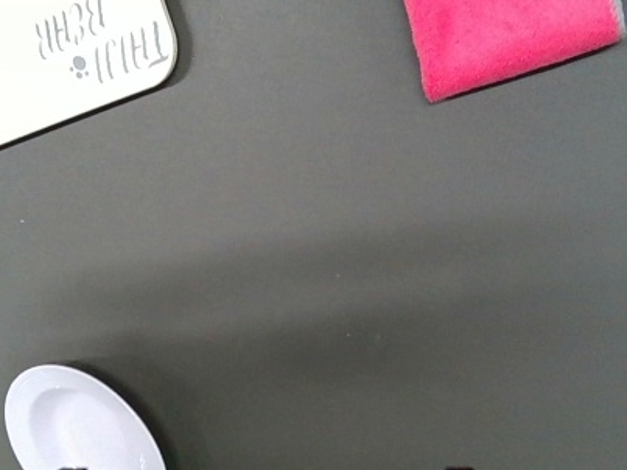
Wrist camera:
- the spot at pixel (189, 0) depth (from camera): 46.6cm
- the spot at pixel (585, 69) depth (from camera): 38.3cm
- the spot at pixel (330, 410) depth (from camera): 53.3cm
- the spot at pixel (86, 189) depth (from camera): 56.0cm
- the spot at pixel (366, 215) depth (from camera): 46.5cm
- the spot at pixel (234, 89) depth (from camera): 47.5cm
